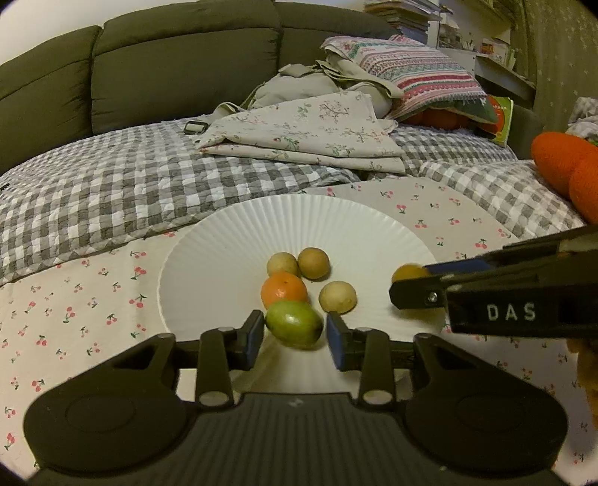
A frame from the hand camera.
Does dragging the cherry-print cloth at <69, 316> rightward take it away from the middle of the image?
no
Could the gripper sweep through the whole right half of the photo and hit the part of the cherry-print cloth at <69, 316>?
no
